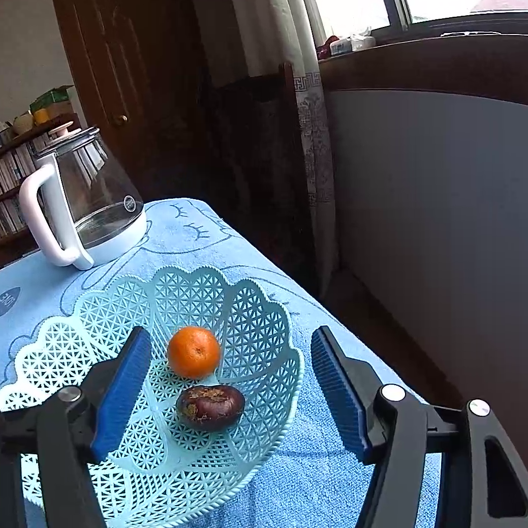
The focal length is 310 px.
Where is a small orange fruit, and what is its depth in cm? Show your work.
Position in the image: (193, 350)
Edge pixels: (167, 352), (220, 352)
Span in pixels = 220 - 167 = 53 px
True span ~ 3.7 cm
Distance = focal length * true span / span in pixels = 310 * 3.7 / 53 = 21.6 cm
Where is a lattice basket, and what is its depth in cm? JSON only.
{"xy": [168, 474], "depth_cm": 15.8}
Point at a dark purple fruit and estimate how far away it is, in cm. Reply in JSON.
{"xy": [205, 407], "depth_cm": 16.6}
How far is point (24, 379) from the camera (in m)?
0.19
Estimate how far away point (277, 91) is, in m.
0.94
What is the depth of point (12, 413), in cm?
6.6
